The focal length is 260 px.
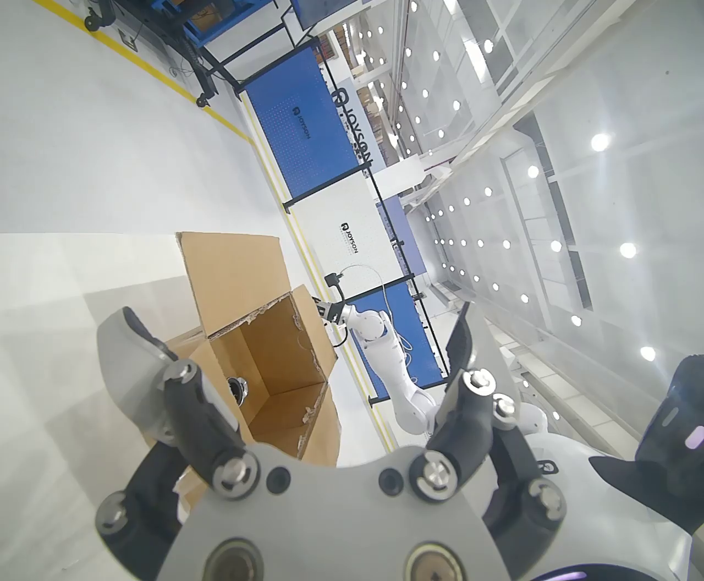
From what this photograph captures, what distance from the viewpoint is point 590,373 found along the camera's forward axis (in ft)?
15.625

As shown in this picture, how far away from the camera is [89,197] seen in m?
1.026

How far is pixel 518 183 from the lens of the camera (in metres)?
5.058

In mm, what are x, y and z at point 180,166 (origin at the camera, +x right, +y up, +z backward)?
(-1017, 840, -1673)

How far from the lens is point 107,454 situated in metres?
0.287

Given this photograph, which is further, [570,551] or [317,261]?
[317,261]

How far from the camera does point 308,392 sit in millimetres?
582

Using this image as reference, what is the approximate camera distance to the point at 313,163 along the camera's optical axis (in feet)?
10.090

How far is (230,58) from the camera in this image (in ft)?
8.131

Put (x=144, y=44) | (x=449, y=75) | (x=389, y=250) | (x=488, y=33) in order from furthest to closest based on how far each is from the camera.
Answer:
(x=449, y=75) → (x=488, y=33) → (x=389, y=250) → (x=144, y=44)

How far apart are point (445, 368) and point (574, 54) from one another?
15.178 feet

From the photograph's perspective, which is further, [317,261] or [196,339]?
[317,261]

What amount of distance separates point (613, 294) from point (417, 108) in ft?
18.503

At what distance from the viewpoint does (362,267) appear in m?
3.205

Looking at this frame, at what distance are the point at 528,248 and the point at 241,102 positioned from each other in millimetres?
5832

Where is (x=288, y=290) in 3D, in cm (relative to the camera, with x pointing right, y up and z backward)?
(-10.1, 0.9, -55.7)

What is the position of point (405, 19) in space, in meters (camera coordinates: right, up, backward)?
(1.359, 5.406, -4.800)

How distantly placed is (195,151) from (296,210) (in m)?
1.457

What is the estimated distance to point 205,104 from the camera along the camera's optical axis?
2172 mm

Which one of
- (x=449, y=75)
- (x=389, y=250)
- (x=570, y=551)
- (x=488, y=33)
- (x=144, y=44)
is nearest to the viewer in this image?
(x=570, y=551)

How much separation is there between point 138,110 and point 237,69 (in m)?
1.979

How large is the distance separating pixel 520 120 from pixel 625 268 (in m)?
3.081

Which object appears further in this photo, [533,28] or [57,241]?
[533,28]
